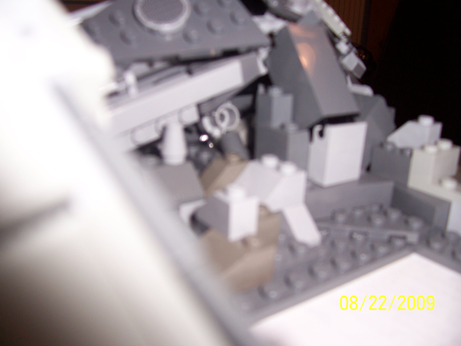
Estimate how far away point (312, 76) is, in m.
0.14
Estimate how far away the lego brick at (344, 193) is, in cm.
14.7
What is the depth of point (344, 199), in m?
0.14
